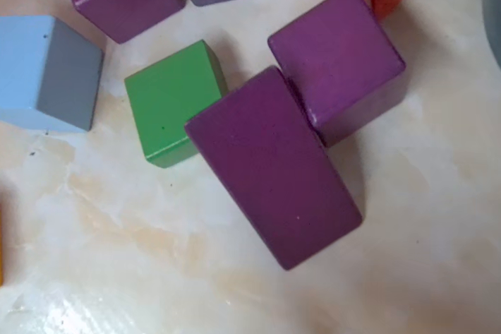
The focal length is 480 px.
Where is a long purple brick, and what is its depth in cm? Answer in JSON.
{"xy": [255, 139], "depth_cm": 13.0}
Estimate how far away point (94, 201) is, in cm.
16.8
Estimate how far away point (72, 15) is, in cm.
18.9
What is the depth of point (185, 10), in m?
0.18
